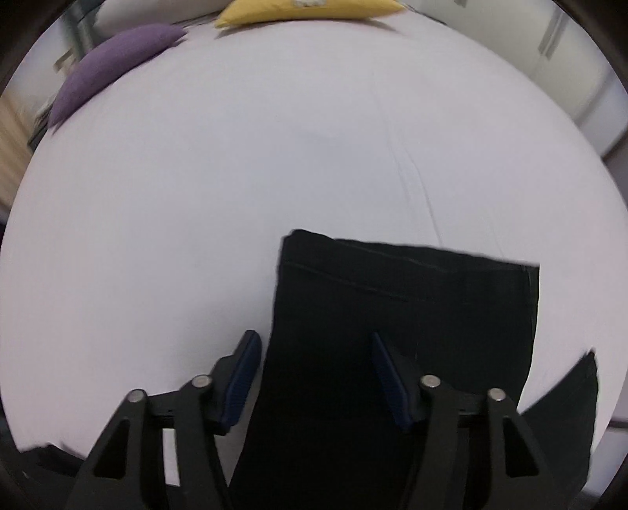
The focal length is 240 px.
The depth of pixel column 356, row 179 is 16 centimetres.
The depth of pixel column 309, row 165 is 16 centimetres.
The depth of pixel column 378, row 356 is 11 centimetres.
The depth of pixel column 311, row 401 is 13 centimetres.
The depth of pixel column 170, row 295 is 13 centimetres.
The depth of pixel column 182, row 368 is 12 centimetres.
